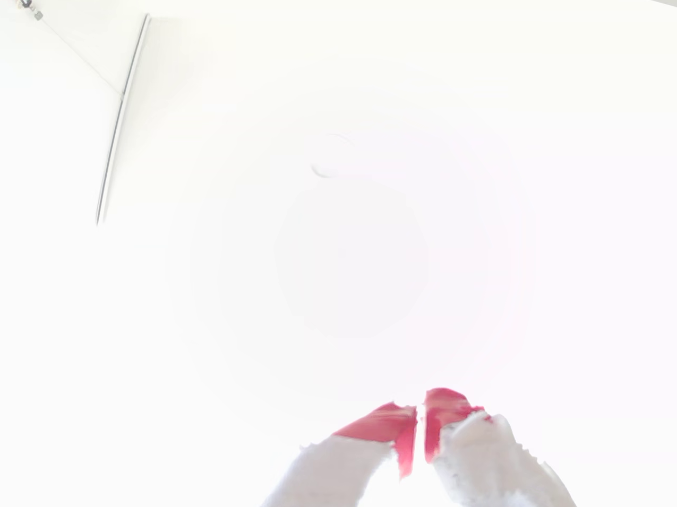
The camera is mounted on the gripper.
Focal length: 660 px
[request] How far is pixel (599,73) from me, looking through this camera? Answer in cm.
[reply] About 23.7 centimetres
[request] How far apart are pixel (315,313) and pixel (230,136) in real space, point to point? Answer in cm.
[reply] About 7.6 centimetres
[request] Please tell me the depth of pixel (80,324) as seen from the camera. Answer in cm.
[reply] About 23.9 centimetres
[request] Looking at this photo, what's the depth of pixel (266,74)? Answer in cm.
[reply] About 24.8 centimetres
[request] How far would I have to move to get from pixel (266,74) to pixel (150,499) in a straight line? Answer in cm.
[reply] About 17.2 centimetres
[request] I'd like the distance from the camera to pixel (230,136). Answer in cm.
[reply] About 24.5 centimetres
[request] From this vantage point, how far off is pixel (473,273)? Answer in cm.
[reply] About 23.0 centimetres
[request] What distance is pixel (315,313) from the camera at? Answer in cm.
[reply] About 23.2 centimetres
